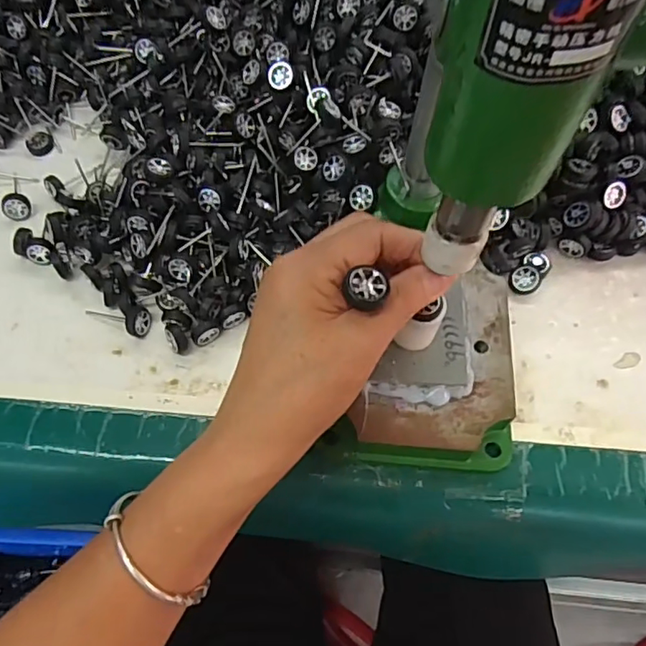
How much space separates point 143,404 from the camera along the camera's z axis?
0.349 m

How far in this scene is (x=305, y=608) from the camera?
505mm

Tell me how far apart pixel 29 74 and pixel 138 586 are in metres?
0.408

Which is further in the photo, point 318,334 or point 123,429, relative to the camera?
point 123,429

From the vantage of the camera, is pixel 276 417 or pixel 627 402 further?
pixel 627 402

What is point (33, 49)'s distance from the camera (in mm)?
447

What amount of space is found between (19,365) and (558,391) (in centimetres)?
34.9

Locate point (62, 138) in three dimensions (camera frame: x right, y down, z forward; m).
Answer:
(-0.210, -0.148, 0.451)

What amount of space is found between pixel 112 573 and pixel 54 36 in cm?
43.2

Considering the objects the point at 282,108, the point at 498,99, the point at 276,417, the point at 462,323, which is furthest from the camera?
the point at 282,108

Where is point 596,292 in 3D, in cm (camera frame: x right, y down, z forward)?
(18.1, -1.9, 39.6)

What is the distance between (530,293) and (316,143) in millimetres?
175

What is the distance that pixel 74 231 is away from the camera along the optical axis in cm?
38.3

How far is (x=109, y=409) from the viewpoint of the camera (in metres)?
0.348

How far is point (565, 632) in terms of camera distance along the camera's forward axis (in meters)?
1.054

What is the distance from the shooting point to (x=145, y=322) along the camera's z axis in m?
0.371

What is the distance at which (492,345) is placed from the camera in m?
0.343

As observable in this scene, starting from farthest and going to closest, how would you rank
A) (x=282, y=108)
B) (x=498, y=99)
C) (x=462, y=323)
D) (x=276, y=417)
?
(x=282, y=108) → (x=462, y=323) → (x=276, y=417) → (x=498, y=99)

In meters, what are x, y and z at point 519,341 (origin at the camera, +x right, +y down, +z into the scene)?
(0.127, 0.013, 0.380)

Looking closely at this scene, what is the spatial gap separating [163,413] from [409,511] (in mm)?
163

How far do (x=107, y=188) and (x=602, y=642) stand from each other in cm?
111.1

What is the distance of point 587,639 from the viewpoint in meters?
1.025

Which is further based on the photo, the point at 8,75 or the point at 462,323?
the point at 8,75
